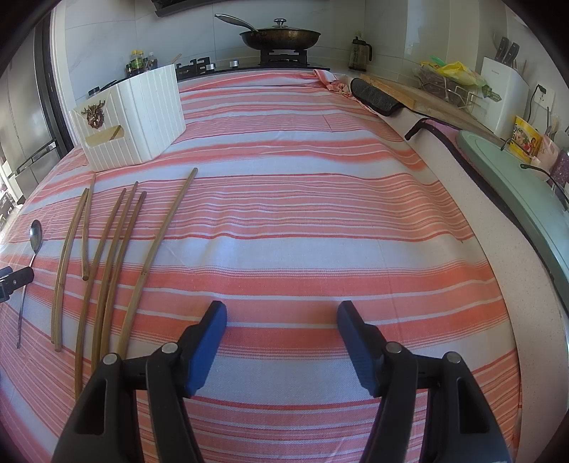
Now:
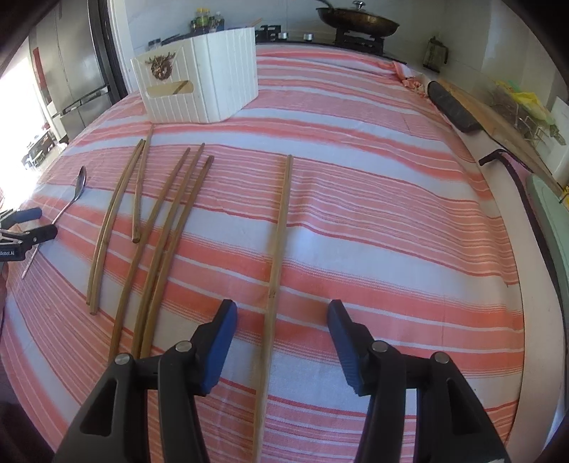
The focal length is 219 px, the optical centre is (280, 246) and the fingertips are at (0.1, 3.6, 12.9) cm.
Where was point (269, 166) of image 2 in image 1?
[195, 189]
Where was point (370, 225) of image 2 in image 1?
[293, 220]
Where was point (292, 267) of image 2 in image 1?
[218, 273]
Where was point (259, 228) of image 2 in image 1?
[187, 245]
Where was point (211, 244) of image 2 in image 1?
[147, 268]
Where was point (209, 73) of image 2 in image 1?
[136, 116]
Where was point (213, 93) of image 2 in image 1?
[142, 134]
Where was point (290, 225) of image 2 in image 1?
[213, 237]
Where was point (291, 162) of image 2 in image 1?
[214, 182]
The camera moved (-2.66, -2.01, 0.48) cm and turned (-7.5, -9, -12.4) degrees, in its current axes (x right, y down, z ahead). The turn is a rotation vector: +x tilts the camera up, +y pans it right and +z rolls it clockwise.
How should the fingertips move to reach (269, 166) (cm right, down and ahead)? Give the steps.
In image 1: (195, 189)
Lens distortion: too large to triangulate
Depth by eye ≈ 19.0 cm
Right of the camera ≈ -1.0 cm
Down from the camera ≈ -7.3 cm
Offset = (right, down, depth) - fingertips = (-1.0, -7.3, 19.0) - (0.1, 3.6, 12.9) = (-1.1, -10.9, 6.1) cm
If I closed now, would that point be between the fingertips? no
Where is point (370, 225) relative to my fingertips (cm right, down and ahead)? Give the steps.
In image 1: (293, 220)
Lens distortion: too large to triangulate
Depth by eye ≈ 15.3 cm
Right of the camera ≈ 6.7 cm
Down from the camera ≈ -1.5 cm
Offset = (right, down, depth) - fingertips = (6.7, -1.5, 15.3) - (0.1, 3.6, 12.9) = (6.6, -5.1, 2.4) cm
If I closed now, would that point be between the fingertips? no
